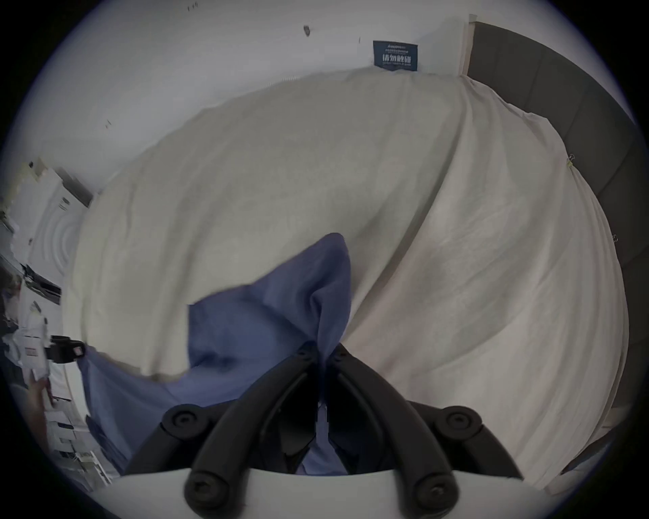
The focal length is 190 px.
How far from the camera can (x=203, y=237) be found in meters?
0.186

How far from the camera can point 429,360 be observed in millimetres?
111

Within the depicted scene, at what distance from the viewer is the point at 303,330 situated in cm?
13.1

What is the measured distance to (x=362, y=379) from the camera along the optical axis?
2.62 inches

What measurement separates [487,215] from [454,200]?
0.039 metres

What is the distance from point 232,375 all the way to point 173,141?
62.3 cm

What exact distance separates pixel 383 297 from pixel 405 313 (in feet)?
0.065

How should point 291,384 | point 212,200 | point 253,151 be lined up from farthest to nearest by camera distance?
point 253,151, point 212,200, point 291,384

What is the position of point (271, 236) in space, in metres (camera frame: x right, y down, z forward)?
(-0.049, -0.021, 0.171)

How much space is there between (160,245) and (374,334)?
10.98 inches

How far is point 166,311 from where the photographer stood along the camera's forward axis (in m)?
0.160

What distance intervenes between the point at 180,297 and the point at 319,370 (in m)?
0.169

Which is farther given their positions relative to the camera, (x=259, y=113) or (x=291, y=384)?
(x=259, y=113)

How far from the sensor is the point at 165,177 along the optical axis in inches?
10.89

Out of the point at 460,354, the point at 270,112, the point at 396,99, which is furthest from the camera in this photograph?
the point at 270,112

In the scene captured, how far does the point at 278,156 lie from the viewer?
21.9 centimetres

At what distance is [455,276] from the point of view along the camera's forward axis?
0.418 feet

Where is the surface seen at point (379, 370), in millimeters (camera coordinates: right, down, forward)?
(38, 77, 115)

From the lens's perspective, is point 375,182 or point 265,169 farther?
point 265,169

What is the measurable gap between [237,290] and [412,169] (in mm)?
211

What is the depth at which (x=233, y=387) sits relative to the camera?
0.124 m

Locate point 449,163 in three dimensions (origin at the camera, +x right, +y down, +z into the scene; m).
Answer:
(0.143, -0.110, 0.172)

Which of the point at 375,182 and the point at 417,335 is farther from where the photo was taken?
the point at 375,182
